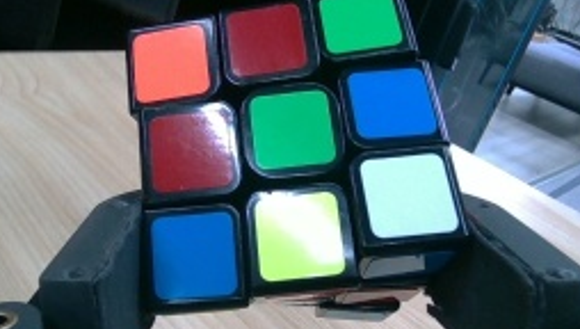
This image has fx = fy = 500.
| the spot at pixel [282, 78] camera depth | 9.3cm |
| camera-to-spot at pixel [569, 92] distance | 284.5cm |
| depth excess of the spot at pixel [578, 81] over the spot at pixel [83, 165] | 250.1cm |
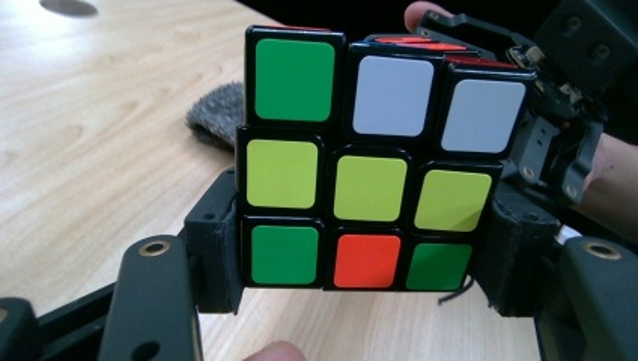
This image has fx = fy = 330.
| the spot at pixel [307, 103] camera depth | 7.2cm |
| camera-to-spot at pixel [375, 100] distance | 7.1cm |
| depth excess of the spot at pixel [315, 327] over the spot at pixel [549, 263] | 11.0cm |
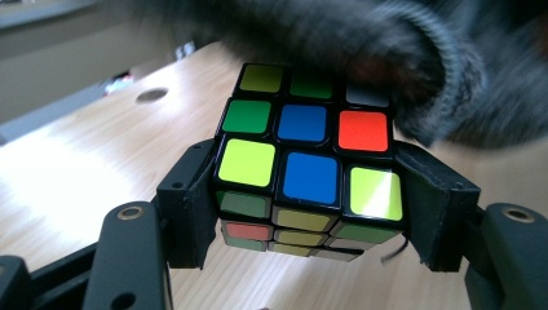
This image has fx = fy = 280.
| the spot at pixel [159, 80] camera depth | 49.0cm |
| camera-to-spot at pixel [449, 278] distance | 16.8cm |
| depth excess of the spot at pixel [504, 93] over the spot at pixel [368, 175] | 2.3cm |
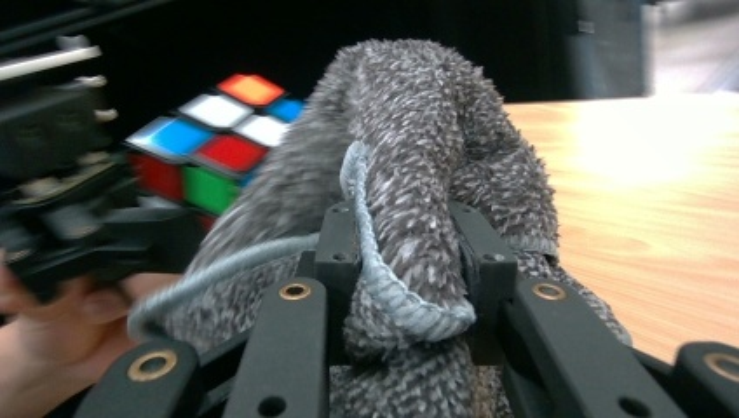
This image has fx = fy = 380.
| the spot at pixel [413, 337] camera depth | 6.9cm |
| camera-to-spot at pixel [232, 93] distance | 13.9cm |
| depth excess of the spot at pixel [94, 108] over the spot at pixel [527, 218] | 7.7cm |
